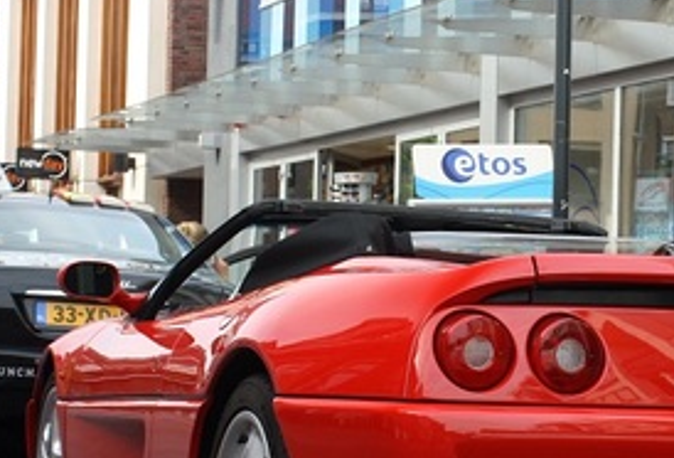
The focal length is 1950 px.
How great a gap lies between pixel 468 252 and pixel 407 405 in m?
0.99

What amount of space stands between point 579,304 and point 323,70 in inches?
572

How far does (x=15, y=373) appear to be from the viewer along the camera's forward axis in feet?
31.8

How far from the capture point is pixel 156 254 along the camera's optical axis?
1054cm

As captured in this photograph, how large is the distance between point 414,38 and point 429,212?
33.8 ft

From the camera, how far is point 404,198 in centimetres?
1968

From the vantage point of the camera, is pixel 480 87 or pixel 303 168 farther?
pixel 303 168

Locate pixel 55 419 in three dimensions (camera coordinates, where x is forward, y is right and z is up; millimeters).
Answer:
(7237, -1026, -698)

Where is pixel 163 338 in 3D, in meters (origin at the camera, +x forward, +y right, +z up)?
(5.89, -0.52, -0.33)

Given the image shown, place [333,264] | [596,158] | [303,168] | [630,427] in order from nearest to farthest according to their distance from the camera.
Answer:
[630,427] → [333,264] → [596,158] → [303,168]

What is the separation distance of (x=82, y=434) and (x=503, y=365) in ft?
9.09

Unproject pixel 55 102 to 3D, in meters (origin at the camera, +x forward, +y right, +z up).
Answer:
(36.57, -5.17, 2.33)

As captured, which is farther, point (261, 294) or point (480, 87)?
point (480, 87)

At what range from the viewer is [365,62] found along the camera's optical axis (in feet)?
58.1

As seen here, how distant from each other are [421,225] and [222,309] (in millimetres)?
789

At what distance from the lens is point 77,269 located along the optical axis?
689 centimetres

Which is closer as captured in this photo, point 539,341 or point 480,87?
point 539,341

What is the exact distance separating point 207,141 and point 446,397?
21.2 meters

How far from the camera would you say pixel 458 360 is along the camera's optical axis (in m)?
4.25

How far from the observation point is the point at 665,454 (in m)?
4.20

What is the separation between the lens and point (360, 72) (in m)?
18.7

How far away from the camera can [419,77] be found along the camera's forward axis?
18531 mm

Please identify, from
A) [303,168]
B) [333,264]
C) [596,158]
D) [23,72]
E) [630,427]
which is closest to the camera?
[630,427]
